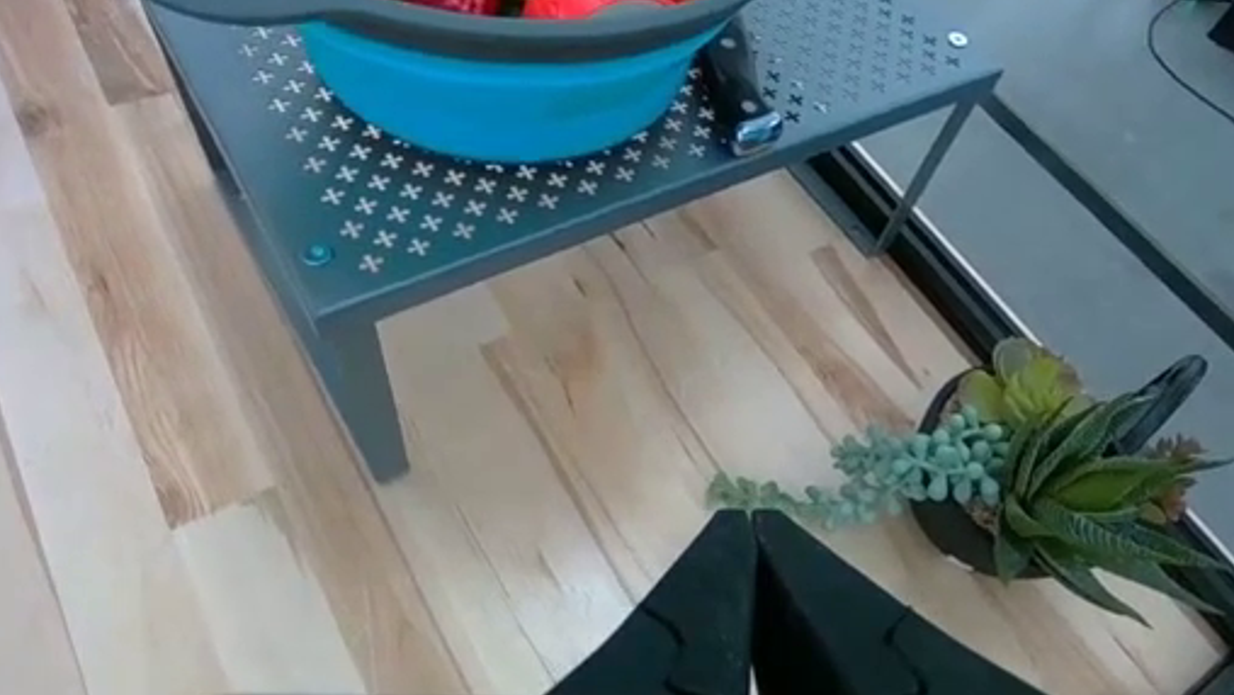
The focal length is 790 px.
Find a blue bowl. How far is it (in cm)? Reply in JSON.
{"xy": [484, 110], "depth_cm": 23.8}
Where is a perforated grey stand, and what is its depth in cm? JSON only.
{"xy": [387, 222], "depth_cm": 26.3}
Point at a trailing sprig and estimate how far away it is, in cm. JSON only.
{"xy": [943, 465], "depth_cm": 32.8}
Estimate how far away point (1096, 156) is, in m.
2.021
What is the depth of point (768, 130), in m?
0.301
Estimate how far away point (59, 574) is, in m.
0.317
